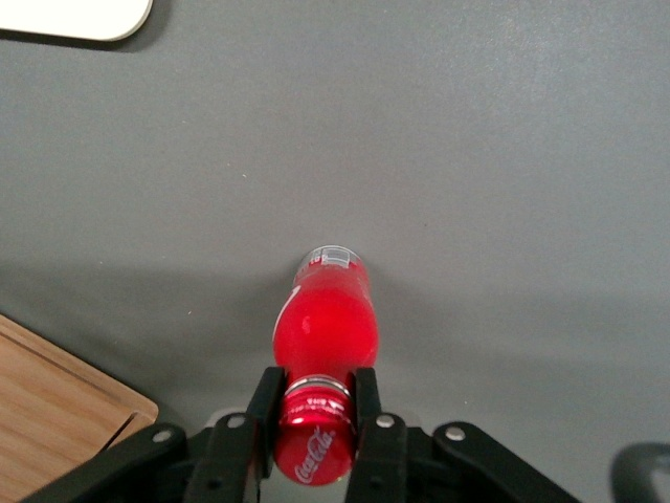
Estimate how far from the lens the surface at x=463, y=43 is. Close to 0.268 meters.
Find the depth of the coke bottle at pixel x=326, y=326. I'd say 0.159 meters.
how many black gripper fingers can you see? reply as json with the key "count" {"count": 2}
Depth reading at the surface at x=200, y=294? 0.305 meters.
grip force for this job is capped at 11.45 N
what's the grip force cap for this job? 11.45 N
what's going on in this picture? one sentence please a black robot gripper is around a red coca-cola bottle over a plain grey surface, with part of a wooden board at the lower left and the corner of something white at the top left.
